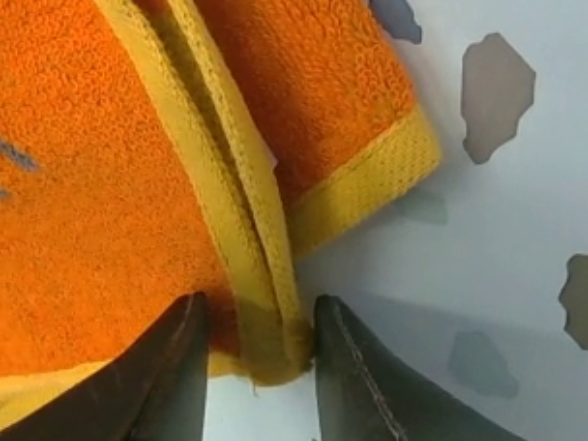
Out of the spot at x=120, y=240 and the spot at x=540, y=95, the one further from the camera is the spot at x=120, y=240.
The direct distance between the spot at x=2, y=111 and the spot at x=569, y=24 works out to 103 mm.
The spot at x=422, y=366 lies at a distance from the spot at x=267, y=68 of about 64 mm.
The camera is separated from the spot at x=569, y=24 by 116 mm.
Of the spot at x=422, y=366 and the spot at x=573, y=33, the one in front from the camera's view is the spot at x=573, y=33.
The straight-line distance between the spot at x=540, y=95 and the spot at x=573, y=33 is 10 mm.
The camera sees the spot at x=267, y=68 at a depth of 129 mm.
